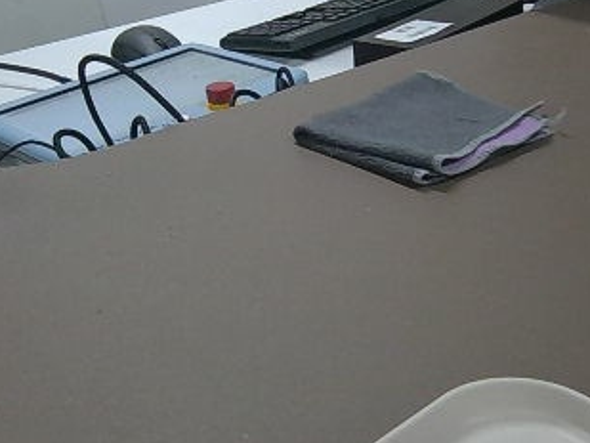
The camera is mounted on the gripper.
Of the spot at <239, 275> and the spot at <128, 377>, which is a longer way from the camera? the spot at <239, 275>
which is nearer, the spot at <455, 327> or the spot at <125, 168> the spot at <455, 327>
Find the depth of the spot at <216, 289>. Roughly is fine. around 42cm
In this picture, how far from the camera is the spot at <577, 144>? Roughly is fine. around 54cm
Let me know the depth of the spot at <379, 338>. Roughly is fine. around 37cm
how far away is the spot at <379, 338> from the spot at <125, 168>
Roughly is fine. around 25cm
